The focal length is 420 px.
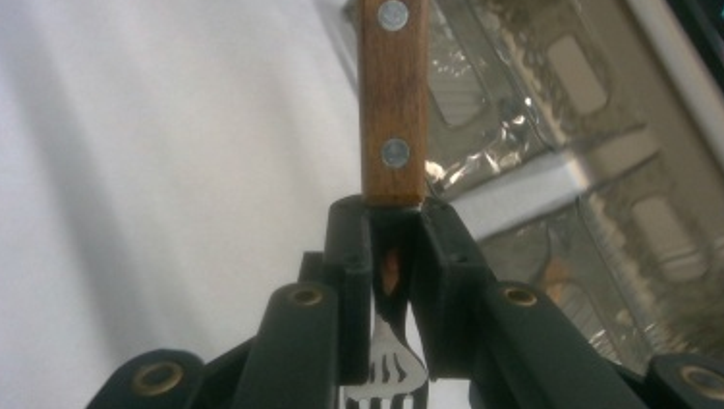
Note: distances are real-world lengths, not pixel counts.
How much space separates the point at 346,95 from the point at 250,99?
0.07m

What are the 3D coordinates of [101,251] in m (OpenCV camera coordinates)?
(-0.083, 0.015, 0.131)

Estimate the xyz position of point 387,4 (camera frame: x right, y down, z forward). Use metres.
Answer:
(0.005, -0.040, 0.084)

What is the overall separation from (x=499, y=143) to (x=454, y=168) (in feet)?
0.10

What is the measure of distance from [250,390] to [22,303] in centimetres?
10.3

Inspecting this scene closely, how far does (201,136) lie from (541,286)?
7.18 inches

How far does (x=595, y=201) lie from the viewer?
430mm

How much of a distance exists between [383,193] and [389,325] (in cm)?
2.9

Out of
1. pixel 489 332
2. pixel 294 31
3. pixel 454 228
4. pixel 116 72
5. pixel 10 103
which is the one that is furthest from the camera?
pixel 294 31

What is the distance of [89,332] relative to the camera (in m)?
0.12

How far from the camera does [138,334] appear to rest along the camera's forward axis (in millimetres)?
130

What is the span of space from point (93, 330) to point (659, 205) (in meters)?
0.45

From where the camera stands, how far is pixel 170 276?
0.14 metres

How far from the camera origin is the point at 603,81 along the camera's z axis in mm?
408

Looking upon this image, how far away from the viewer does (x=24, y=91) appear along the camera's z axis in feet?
0.44

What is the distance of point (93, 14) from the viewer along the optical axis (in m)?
0.16

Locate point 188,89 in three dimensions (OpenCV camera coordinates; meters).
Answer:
(-0.074, -0.049, 0.176)

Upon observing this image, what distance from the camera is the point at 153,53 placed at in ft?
0.56

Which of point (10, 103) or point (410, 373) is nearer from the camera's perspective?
point (410, 373)

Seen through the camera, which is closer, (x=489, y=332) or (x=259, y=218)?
(x=489, y=332)

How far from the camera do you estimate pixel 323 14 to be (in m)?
0.26

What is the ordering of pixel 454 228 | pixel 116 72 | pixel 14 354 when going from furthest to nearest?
pixel 116 72 > pixel 14 354 > pixel 454 228

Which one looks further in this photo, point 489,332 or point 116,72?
point 116,72
